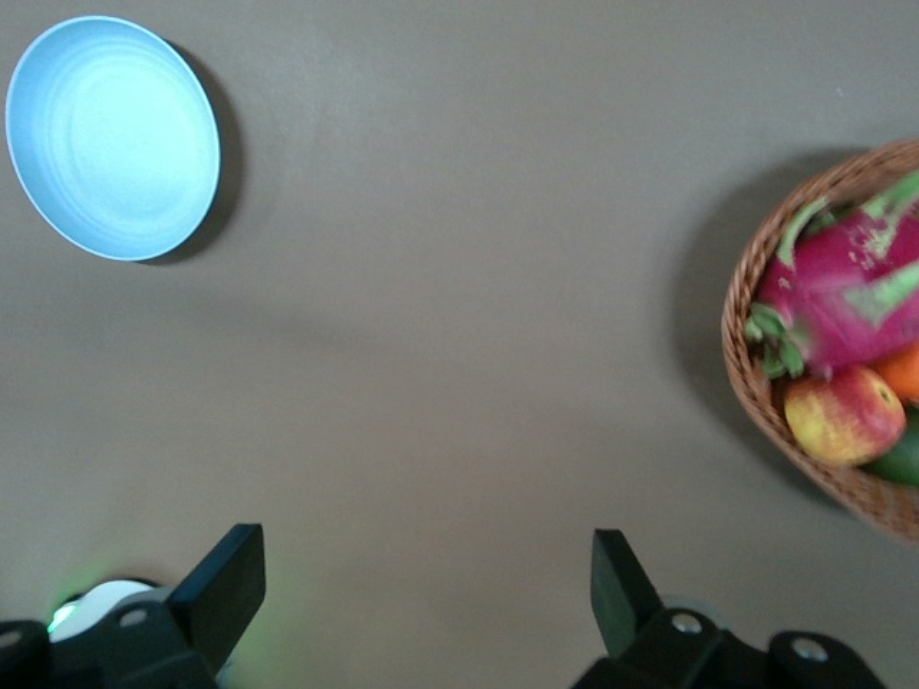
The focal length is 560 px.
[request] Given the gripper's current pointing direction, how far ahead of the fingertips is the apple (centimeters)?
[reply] Estimated 22.1 cm.
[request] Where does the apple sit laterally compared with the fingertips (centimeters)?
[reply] It comes to 27.5 cm right.
